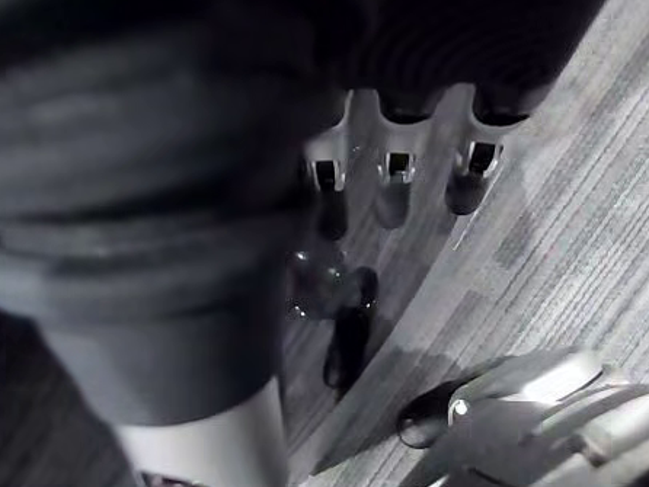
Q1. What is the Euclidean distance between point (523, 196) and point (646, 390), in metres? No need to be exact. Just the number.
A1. 0.47

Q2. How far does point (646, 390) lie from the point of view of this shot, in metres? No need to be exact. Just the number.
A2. 0.15

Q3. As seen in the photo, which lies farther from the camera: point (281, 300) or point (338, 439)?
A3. point (338, 439)

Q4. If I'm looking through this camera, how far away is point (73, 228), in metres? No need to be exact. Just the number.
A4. 0.05

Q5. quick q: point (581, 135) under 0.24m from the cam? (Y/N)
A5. N

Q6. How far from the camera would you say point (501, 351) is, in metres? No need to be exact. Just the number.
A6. 0.55

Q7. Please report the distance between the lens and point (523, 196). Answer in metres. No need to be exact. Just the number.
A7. 0.58

